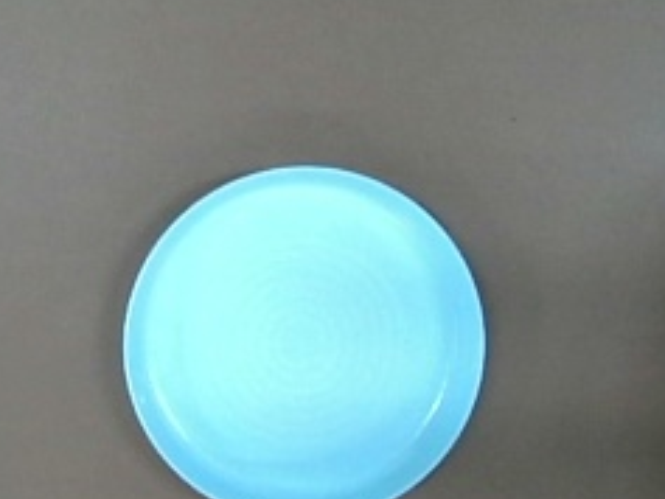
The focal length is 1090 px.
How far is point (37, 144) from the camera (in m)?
0.57
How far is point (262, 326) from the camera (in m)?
0.57
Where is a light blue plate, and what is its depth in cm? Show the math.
Pixel: (307, 318)
Endpoints: (124, 344), (484, 344)
Size in pixels = 484 − 124 = 360 px
Actual size ≈ 18.7 cm
Depth = focal length × actual size / size in pixels = 1090 × 18.7 / 360 = 56.6 cm
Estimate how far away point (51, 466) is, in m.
0.58
